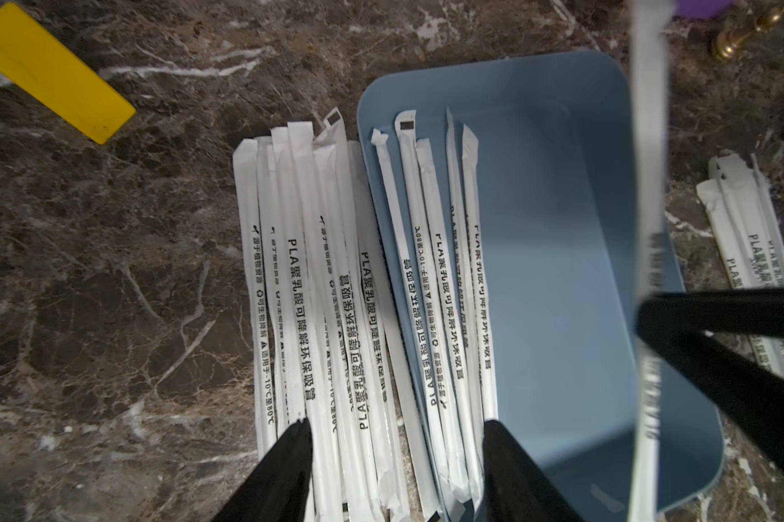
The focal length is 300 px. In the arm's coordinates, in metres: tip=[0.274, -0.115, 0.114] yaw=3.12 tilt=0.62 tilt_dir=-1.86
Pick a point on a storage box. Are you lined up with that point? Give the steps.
Storage box: pixel (550, 280)
Going straight down, the gripper lands at: (361, 368)
Gap right in the image ≈ 0.136 m
Gap up in the image ≈ 0.053 m
Image right, in the arm's axes = (cos(yaw), sin(yaw)) = (cos(3.12), sin(3.12)) = (-1.000, 0.022)
Image up, in the arm's axes = (-sin(yaw), cos(yaw)) = (-0.022, -1.000)
Move = gap right × image right + gap up × image up = 0.136 × (-1.000, 0.022) + 0.053 × (-0.022, -1.000) = (-0.137, -0.050) m
Goal = tip + move = (0.274, -0.115) + (-0.137, -0.050) = (0.137, -0.165) m
Distance to move = √((-0.137)² + (-0.050)²) = 0.146 m
Lined up (within 0.02 m)? 0.146 ≥ 0.02, so no
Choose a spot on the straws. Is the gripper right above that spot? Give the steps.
Straws: pixel (301, 304)
Going straight down, the gripper lands at: (361, 368)
Gap right in the image ≈ -0.037 m
Gap up in the image ≈ 0.038 m
Image right, in the arm's axes = (cos(yaw), sin(yaw)) = (cos(3.12), sin(3.12)) = (-1.000, 0.022)
Image up, in the arm's axes = (-sin(yaw), cos(yaw)) = (-0.022, -1.000)
Move = gap right × image right + gap up × image up = -0.037 × (-1.000, 0.022) + 0.038 × (-0.022, -1.000) = (0.036, -0.039) m
Goal = tip + move = (0.274, -0.115) + (0.036, -0.039) = (0.310, -0.154) m
Distance to move = √(0.036² + (-0.039)²) = 0.053 m
Lined up (within 0.02 m)? 0.053 ≥ 0.02, so no
